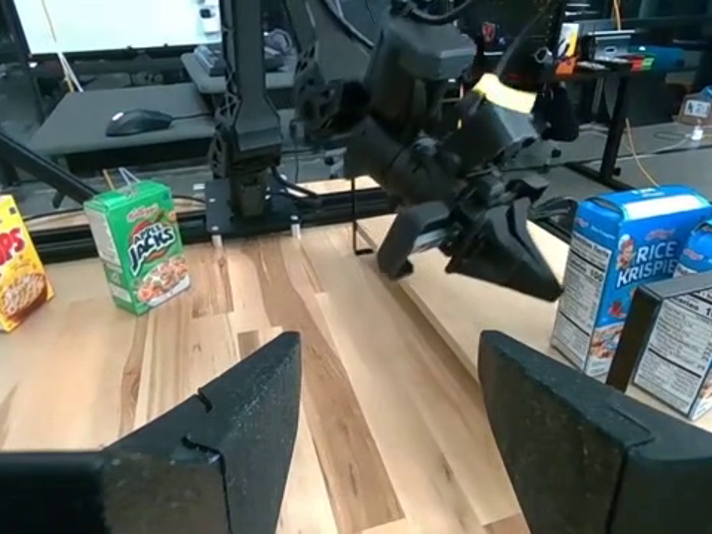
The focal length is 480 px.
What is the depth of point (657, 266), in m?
0.31
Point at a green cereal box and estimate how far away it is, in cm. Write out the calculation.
Pixel: (131, 214)
Opposite edges: (103, 259), (178, 235)
Size in pixels = √((178 − 103)² + (259 − 235)²) = 79 px
Real size ≈ 7.7 cm
Distance from the camera = focal length × real size ÷ size in pixels = 480 × 7.7 ÷ 79 = 46.8 cm
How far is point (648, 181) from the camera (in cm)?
317.0
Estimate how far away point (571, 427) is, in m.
0.07
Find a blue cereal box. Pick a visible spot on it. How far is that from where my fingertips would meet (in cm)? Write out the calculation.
Where the fingertips would meet: pixel (398, 347), depth ≈ 10.9 cm
Blue cereal box: pixel (635, 224), depth ≈ 29.4 cm
Forward = object depth − fingertip depth = 29.4 − 10.9 = 18.5 cm
Right of the fingertips ≈ 16.4 cm
Down from the fingertips ≈ -4.4 cm
Total distance = √(forward² + right² + down²) = √(18.5² + 16.4² + (-4.4)²) = 25.1 cm
